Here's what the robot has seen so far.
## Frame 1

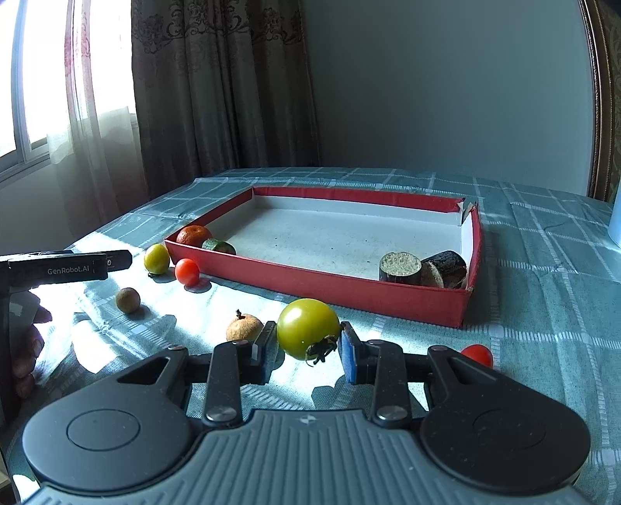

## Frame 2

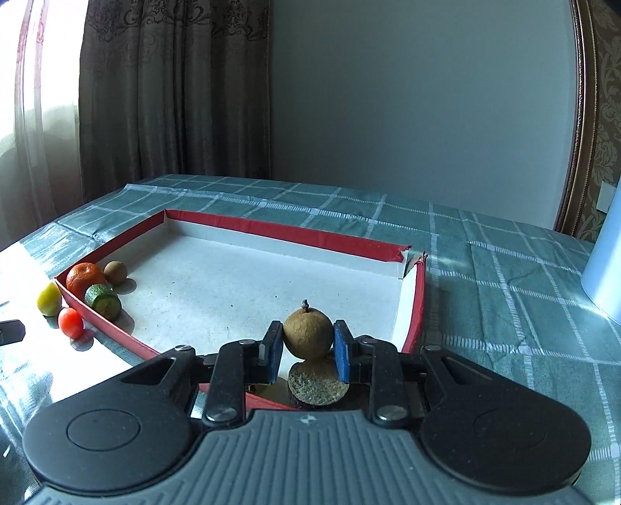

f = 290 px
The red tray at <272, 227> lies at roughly 0.318 m from the camera.
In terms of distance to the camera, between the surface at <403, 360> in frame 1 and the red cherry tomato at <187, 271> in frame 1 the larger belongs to the red cherry tomato at <187, 271> in frame 1.
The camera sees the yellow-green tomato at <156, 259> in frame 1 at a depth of 0.299 m.
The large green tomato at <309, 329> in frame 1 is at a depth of 0.127 m.
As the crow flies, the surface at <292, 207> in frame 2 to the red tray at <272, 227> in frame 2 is 0.148 m.
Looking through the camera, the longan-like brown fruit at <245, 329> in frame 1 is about 0.189 m away.
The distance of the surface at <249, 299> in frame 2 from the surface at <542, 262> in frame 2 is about 0.414 m.
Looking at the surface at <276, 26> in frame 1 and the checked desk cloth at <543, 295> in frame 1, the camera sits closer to the checked desk cloth at <543, 295> in frame 1.
